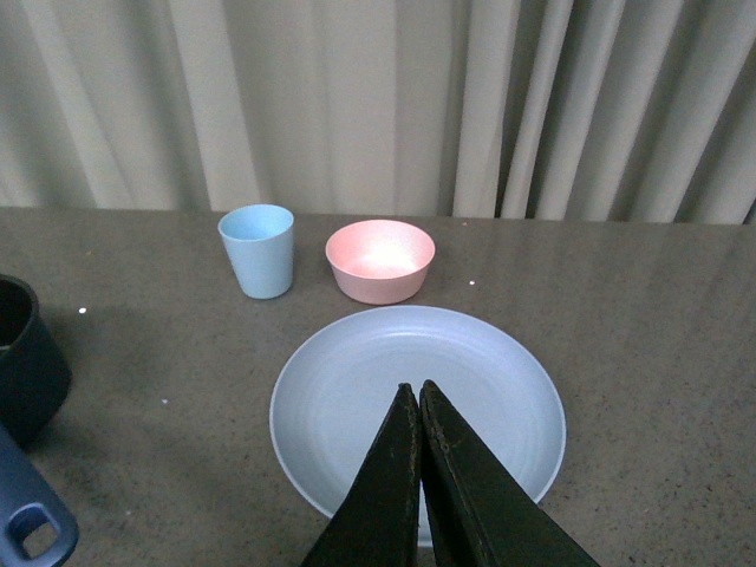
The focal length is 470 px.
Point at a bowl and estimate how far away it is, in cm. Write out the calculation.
Position in the image: (379, 259)
Opposite edges: (330, 262), (430, 262)
Size in the image = 430 - 330 = 100 px
Actual size ~ 11.3 cm
Depth = focal length * actual size / size in the image = 470 * 11.3 / 100 = 53.1 cm
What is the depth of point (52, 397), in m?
0.390
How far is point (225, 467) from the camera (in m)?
0.354
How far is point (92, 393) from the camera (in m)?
0.413
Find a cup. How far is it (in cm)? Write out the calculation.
Position in the image: (258, 272)
Opposite edges: (256, 204), (256, 298)
Size in the image = 298 - 204 = 94 px
Actual size ~ 10.3 cm
Depth = focal length * actual size / size in the image = 470 * 10.3 / 94 = 51.5 cm
